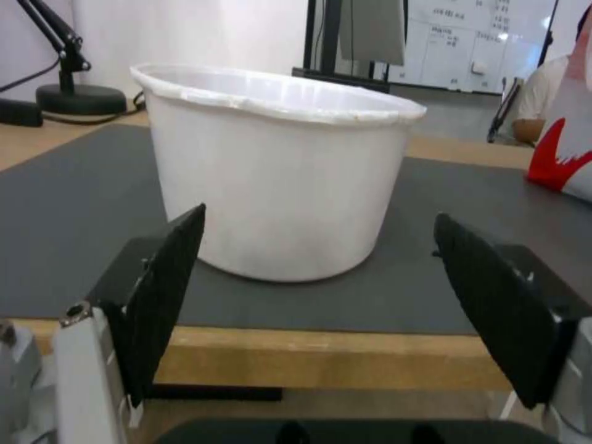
In this image, the depth of the surface at (517, 228) is roughly 32.9 centimeters.
Seen from the camera, the surface at (201, 156) lies at a depth of 18.3 centimeters.
The estimated depth of the surface at (360, 150) from the camera is 18.7 centimeters.
Between the surface at (127, 283) and the surface at (577, 161), the lens is nearest to the surface at (127, 283).
The distance from the camera to the surface at (283, 219) is 19.4 centimeters.
From the viewpoint of this photo, the surface at (261, 53) is 73.8 centimeters away.
Measured in 3D, the distance from the surface at (127, 283) to the surface at (261, 53) is 73.4 centimeters.
